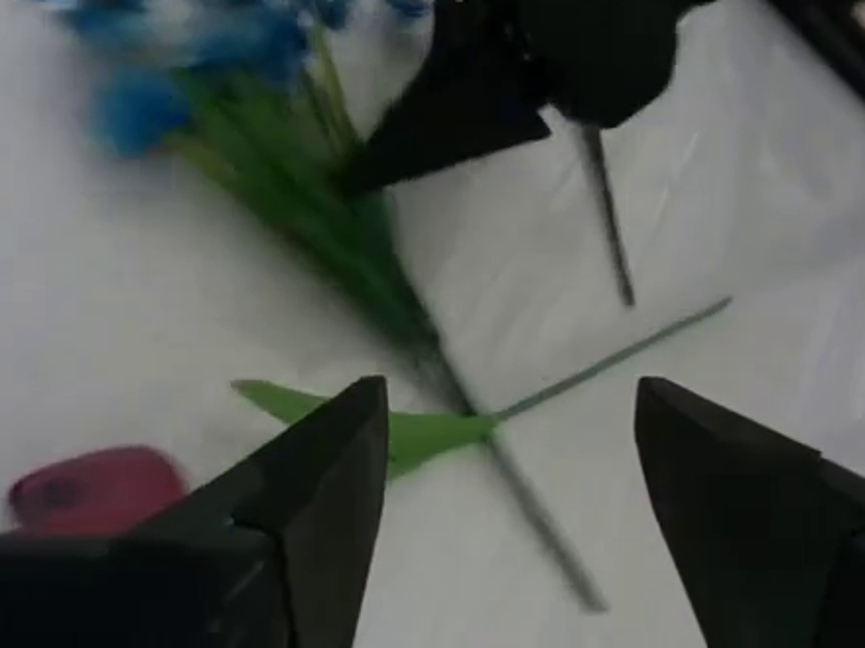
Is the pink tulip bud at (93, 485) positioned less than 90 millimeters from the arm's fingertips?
No
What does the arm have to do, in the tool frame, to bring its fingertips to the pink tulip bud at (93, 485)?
115 millimeters to the left, then 57 millimeters down, then 56 millimeters forward
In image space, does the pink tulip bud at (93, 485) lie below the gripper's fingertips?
Yes
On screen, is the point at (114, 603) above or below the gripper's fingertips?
Below
